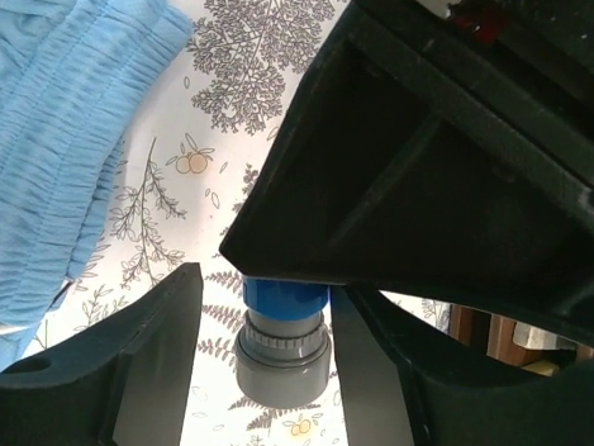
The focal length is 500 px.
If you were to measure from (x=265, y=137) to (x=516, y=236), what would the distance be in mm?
189

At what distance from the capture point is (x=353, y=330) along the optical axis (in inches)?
4.20

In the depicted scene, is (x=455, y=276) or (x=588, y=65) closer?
(x=588, y=65)

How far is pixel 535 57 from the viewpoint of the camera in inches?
3.28

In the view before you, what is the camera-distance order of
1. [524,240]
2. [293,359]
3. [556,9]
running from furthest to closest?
1. [293,359]
2. [524,240]
3. [556,9]

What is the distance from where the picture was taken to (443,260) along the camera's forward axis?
0.106m

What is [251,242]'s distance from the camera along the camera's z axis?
0.432ft

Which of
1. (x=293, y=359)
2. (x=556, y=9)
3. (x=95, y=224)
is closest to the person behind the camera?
(x=556, y=9)

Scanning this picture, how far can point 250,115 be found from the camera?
263 millimetres

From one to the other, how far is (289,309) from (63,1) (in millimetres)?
135

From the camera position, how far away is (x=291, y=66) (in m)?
0.268

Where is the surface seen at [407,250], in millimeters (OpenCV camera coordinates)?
(24, 6, 109)

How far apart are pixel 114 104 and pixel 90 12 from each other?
0.036m

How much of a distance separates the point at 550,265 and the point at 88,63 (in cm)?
17.3

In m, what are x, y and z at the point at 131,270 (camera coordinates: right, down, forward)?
(-0.085, 0.024, 0.250)

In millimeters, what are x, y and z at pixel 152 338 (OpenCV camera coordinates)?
(-26, 21, 88)

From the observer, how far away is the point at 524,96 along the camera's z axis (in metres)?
0.076

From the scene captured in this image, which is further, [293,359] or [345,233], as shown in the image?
[293,359]

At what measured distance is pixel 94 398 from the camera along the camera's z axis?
60 mm

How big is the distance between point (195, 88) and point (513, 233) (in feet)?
0.627

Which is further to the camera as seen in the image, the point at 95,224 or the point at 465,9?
the point at 95,224

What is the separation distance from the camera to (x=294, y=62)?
0.268m

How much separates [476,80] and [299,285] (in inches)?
3.28
